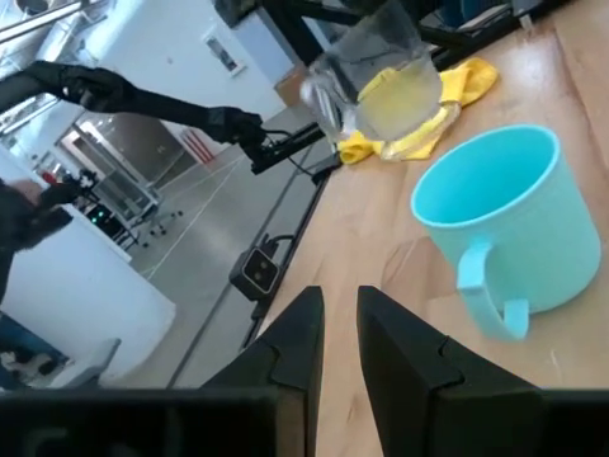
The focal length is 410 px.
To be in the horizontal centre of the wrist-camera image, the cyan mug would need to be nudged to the left.
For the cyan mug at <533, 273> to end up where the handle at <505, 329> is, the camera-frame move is 1.9 centimetres to the left, 2.9 centimetres down and 0.7 centimetres back.
